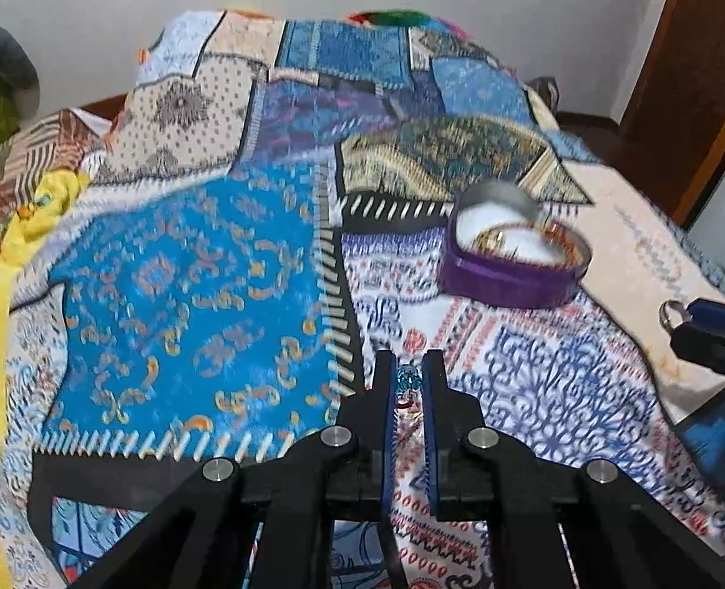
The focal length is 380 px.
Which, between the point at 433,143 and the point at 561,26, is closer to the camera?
the point at 433,143

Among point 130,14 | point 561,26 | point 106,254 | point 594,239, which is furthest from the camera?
point 561,26

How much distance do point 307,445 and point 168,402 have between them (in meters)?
0.13

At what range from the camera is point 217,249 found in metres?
0.24

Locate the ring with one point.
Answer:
(667, 311)

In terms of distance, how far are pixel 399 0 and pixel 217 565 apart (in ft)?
5.32

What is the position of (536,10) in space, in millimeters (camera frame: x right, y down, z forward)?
(742, -1272, 1241)

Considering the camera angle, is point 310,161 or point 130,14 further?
point 130,14

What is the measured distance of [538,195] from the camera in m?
0.31

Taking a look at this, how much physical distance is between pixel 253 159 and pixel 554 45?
176.5 cm

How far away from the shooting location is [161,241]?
25.2 centimetres

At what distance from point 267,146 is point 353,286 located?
291mm

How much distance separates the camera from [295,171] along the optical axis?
31.5 cm

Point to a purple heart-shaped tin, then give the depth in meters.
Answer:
[511, 264], 0.200 meters

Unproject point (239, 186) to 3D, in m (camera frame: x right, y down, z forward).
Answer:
(-0.105, -0.088, 0.303)

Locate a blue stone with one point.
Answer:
[407,379]

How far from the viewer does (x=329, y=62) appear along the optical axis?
0.61 meters

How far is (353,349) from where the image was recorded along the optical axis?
202 millimetres

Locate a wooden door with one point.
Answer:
(717, 20)

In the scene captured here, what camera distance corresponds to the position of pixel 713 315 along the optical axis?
0.395 ft

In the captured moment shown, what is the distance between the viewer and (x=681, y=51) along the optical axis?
1118 mm
